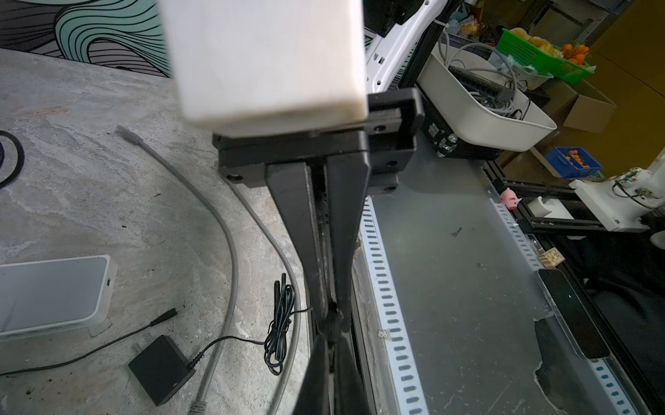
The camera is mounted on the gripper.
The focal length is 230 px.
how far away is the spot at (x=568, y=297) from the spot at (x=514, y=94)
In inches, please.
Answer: 18.6 in
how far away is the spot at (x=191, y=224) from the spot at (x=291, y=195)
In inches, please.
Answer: 11.9 in
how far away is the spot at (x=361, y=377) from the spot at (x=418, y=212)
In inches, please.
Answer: 12.0 in
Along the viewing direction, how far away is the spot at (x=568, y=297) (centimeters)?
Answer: 44.5 cm
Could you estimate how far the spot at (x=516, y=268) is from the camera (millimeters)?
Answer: 470 mm
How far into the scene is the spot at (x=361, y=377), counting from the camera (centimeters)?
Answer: 29.5 cm
